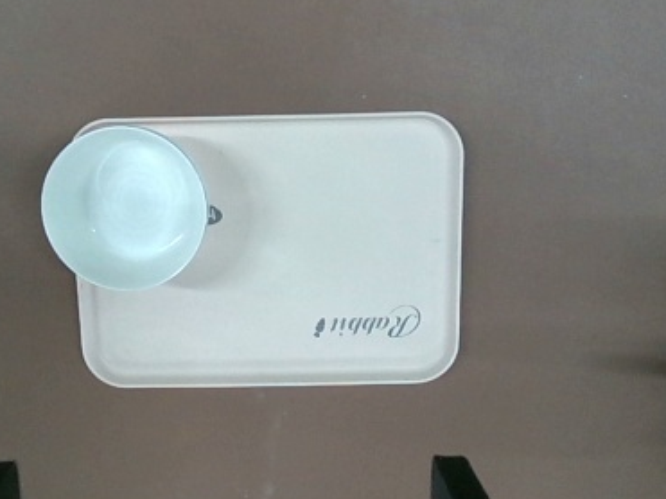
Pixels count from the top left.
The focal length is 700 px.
The arm brings its fingertips to the white bowl located at (121, 200) by translating the gripper 0.107 m left, 0.036 m up and 0.375 m forward.
